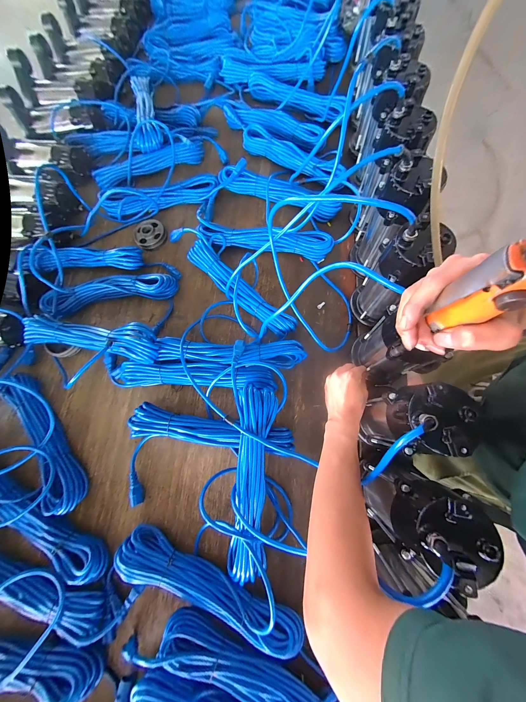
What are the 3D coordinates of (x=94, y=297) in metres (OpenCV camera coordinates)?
(-0.450, -0.142, 0.632)

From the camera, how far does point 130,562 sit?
0.430m

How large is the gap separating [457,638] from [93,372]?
2.381 ft

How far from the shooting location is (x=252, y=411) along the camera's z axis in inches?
17.82

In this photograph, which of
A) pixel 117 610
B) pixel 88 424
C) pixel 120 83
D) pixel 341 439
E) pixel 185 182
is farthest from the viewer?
pixel 120 83

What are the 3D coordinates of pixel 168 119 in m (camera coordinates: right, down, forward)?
(-0.308, -0.753, 0.772)

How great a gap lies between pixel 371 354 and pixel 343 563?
343 millimetres

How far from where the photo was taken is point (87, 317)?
0.644 metres

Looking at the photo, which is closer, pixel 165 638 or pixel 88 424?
pixel 165 638

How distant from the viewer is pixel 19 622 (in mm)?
450

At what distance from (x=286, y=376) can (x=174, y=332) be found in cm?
30.5

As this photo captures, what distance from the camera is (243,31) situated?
2.974 ft

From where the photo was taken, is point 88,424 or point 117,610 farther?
point 88,424

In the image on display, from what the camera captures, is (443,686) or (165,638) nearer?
(443,686)

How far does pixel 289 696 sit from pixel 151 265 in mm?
901

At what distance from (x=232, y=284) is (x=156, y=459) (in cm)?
44.1

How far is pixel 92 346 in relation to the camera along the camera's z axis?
55.7cm

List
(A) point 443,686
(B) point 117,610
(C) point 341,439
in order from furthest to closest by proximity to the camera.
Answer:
(B) point 117,610 > (C) point 341,439 > (A) point 443,686

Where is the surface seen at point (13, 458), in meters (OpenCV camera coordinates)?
(-0.572, 0.246, 0.544)

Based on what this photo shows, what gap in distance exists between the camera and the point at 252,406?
17.99 inches

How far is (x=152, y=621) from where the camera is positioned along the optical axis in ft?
1.484

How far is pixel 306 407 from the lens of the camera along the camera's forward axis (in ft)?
1.720
